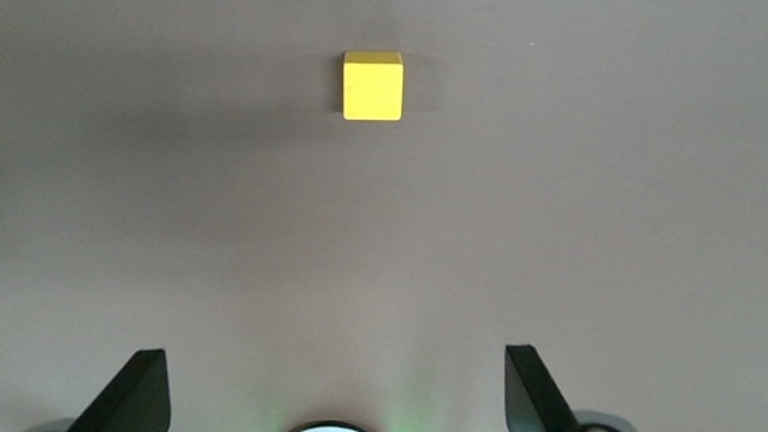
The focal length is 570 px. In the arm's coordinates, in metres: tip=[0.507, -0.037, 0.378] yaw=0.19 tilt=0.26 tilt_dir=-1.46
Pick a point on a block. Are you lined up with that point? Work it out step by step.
Block: at (373, 85)
Spot straight below the gripper: (366, 74)
Error right in the image ≈ 0.006 m
Error up in the image ≈ -0.009 m
Image right, in the arm's axes = (cos(yaw), sin(yaw)) = (cos(0.19), sin(0.19)) = (0.982, 0.189)
Image up, in the arm's axes = (-sin(yaw), cos(yaw)) = (-0.189, 0.982)
Move = error right * image right + error up * image up = 0.006 * (0.982, 0.189) + (-0.009) * (-0.189, 0.982) = (0.008, -0.008) m
Goal = tip + move = (0.507, -0.037) + (0.008, -0.008) = (0.515, -0.045) m
Distance to move = sqrt(0.008^2 + (-0.008)^2) = 0.011 m
Lined up (within 0.02 m)? 0.011 < 0.02, so yes
